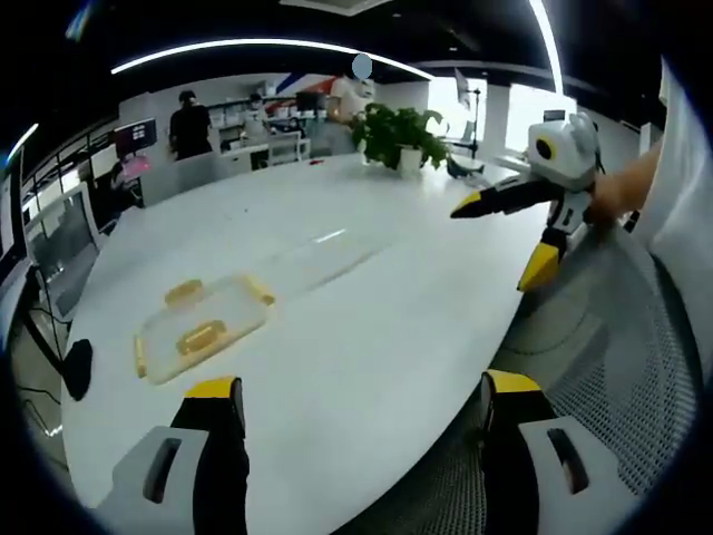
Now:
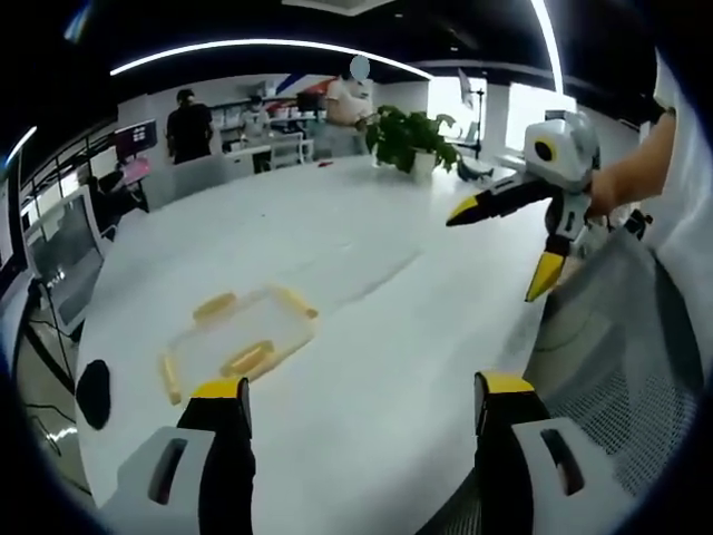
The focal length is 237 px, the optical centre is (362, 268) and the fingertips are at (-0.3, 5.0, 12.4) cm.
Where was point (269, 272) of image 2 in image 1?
[245, 263]
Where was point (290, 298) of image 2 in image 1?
[250, 285]
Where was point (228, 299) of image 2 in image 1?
[195, 285]
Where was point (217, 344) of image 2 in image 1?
[181, 325]
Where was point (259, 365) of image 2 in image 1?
[212, 343]
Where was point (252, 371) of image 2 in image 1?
[206, 349]
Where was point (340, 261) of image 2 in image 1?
[309, 252]
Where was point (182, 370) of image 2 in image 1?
[150, 347]
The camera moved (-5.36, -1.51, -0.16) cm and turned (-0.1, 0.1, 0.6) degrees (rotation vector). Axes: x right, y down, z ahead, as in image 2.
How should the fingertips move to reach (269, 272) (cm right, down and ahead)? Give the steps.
Match in image 1: (245, 263)
Lens distortion: too large to triangulate
Depth by eye ≈ 34.7 cm
Right of the camera ≈ -14.5 cm
Down from the camera ≈ 0.6 cm
Offset = (right, down, depth) - fingertips = (-14.5, 0.6, 34.7) - (-0.3, 5.0, 12.4) = (-14.2, -4.4, 22.3) cm
Would closing now pinch that exact spot? no
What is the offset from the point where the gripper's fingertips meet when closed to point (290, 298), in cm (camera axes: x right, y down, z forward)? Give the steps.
Match in image 1: (250, 285)
Lens distortion: too large to triangulate
Depth by eye ≈ 29.1 cm
Right of the camera ≈ -9.2 cm
Down from the camera ≈ 3.8 cm
Offset = (right, down, depth) - fingertips = (-9.2, 3.8, 29.1) - (-0.3, 5.0, 12.4) = (-8.9, -1.2, 16.7) cm
Would closing now pinch that exact spot? no
